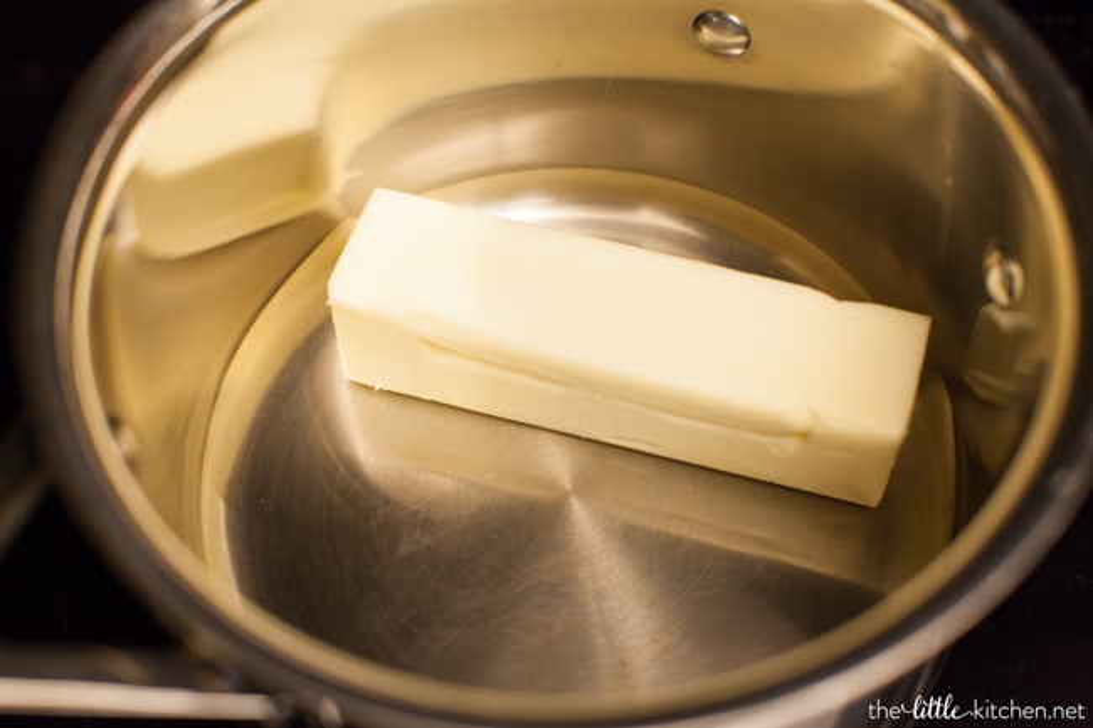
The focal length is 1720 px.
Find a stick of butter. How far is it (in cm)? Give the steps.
Pixel: (626, 347)
Endpoints: (333, 276), (908, 412)
Span in the image = √((908 - 333)² + (412 - 276)²) = 591 px
Real span ≈ 11.8 cm
Depth = focal length · real span / span in the image = 1720 · 11.8 / 591 = 34.3 cm
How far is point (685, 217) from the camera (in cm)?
39.4
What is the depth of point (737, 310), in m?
0.34
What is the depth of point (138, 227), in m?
0.33
